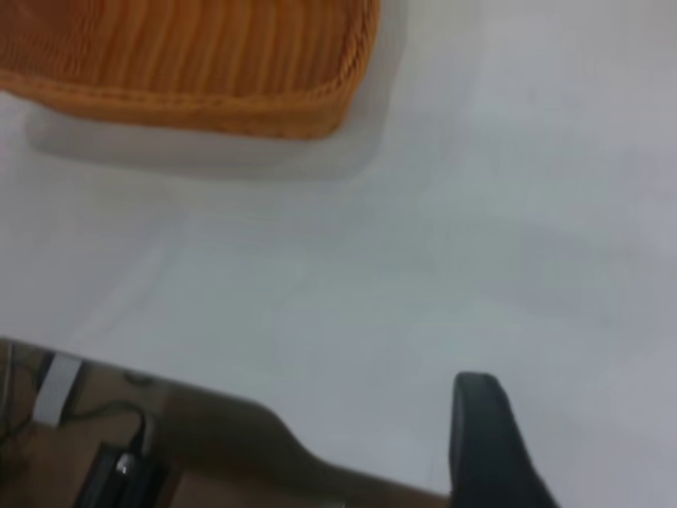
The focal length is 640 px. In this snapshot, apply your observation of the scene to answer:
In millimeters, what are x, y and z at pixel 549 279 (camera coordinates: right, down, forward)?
(143, 14, 429)

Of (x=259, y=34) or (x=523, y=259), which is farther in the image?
(x=259, y=34)

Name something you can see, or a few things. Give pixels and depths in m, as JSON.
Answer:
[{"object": "basket", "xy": [190, 64], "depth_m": 0.526}]

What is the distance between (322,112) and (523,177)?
153 millimetres

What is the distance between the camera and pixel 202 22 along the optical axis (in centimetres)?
54.0

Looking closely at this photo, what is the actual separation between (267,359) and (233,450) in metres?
0.761

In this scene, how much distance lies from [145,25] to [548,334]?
40.6cm

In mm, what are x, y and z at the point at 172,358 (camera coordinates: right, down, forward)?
(-109, 68, 440)

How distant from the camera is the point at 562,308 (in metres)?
0.421

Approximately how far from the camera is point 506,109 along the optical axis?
480 millimetres

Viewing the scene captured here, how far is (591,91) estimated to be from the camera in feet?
1.565

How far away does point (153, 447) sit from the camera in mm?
1156

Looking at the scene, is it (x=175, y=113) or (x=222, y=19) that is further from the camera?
(x=222, y=19)

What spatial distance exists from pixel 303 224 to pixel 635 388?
0.241 metres

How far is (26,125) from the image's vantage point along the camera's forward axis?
52.9 cm

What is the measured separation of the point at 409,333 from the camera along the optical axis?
42.7 cm

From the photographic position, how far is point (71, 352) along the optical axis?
0.452m

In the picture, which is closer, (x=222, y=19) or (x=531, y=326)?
(x=531, y=326)
